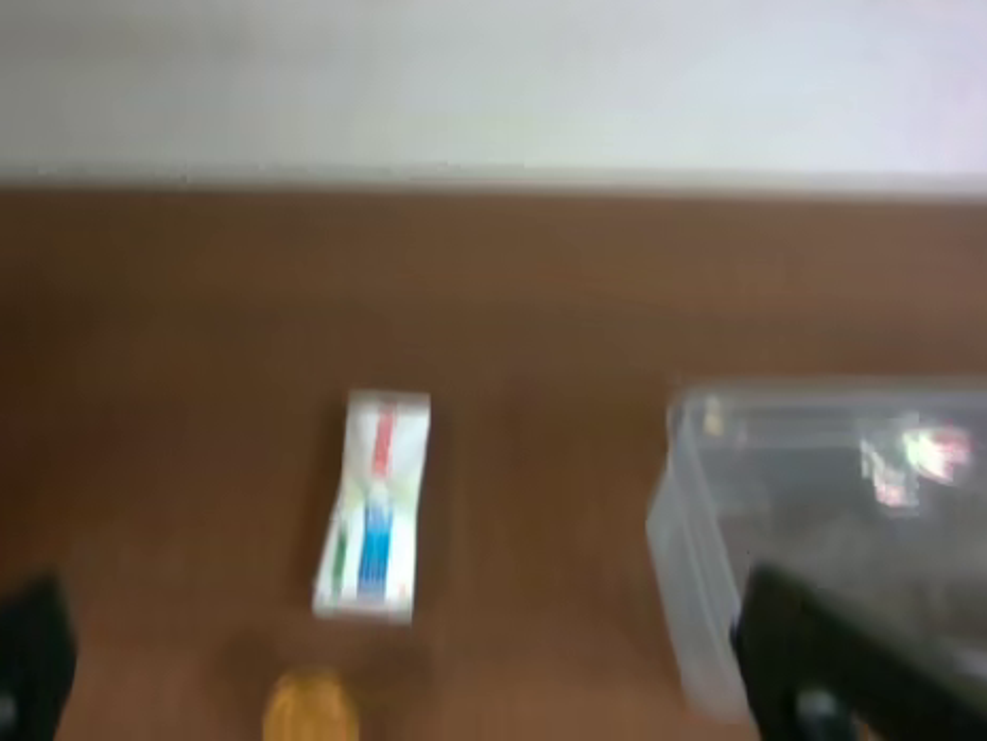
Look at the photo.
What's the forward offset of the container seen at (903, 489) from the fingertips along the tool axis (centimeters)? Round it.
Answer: Around 27 cm
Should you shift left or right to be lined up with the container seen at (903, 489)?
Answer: Right
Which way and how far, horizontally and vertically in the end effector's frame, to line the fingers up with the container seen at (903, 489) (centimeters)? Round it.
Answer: Right by 30 cm, down by 18 cm
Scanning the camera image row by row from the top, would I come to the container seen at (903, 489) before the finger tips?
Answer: Yes
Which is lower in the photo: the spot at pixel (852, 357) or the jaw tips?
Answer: The jaw tips
